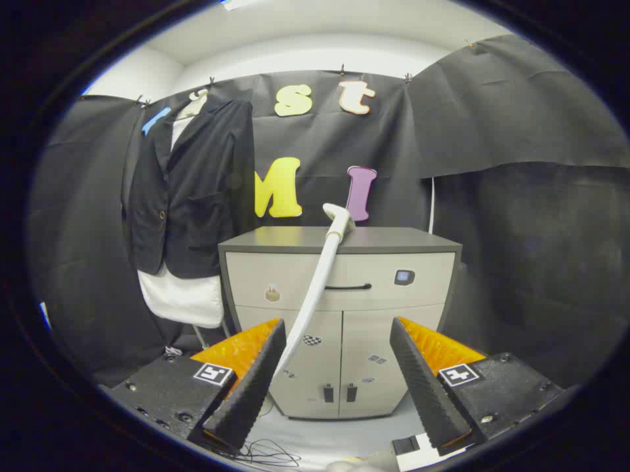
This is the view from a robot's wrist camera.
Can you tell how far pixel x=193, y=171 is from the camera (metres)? Pixel x=193, y=171 appears at a camera distance of 0.455 metres.
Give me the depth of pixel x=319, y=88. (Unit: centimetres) The estimated depth of pixel x=319, y=88 from the camera is 76.0 centimetres.
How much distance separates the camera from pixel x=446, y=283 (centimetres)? Pixel x=446, y=283 is at a depth of 39.1 centimetres.
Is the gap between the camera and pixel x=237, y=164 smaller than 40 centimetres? no
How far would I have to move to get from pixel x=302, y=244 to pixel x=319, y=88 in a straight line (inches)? Pixel x=302, y=244 and pixel x=319, y=88 sit about 34.9 inches from each other.
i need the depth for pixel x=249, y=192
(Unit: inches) From the lens, pixel x=249, y=192 is about 23.4 inches away.
